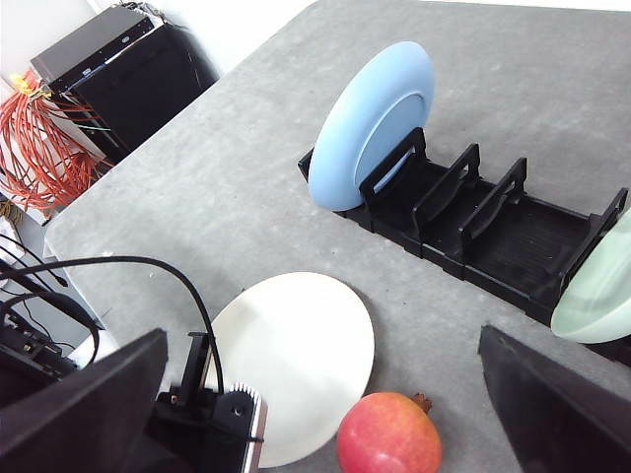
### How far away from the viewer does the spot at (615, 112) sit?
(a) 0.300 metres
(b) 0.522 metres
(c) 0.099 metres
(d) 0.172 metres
b

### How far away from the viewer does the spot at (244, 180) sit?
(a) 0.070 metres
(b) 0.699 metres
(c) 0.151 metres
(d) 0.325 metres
b

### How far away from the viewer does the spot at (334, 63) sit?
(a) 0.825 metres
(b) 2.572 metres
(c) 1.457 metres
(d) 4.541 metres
a

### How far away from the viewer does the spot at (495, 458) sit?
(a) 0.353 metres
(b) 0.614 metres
a

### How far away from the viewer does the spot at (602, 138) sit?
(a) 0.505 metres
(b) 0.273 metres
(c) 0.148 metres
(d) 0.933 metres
a

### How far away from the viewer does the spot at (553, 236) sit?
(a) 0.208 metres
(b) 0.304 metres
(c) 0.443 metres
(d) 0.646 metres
c

